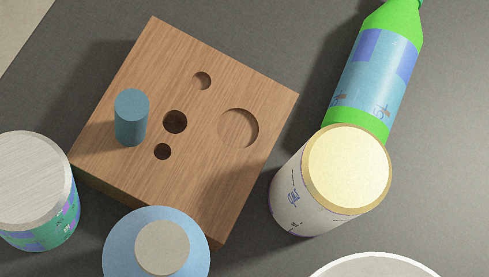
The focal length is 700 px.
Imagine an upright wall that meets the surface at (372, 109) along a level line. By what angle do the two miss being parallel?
86°

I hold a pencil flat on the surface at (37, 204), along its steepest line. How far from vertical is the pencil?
90°

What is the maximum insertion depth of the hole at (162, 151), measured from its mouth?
2 centimetres

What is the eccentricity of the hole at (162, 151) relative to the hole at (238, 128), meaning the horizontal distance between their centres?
6 centimetres

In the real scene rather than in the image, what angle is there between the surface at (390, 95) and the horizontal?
27°

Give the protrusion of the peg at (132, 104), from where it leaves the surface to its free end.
7 centimetres

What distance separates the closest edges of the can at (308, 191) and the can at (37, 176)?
15 centimetres

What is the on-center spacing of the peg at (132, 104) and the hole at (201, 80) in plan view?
7 centimetres

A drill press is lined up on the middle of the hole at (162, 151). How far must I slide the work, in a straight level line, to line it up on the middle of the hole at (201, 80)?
7 centimetres

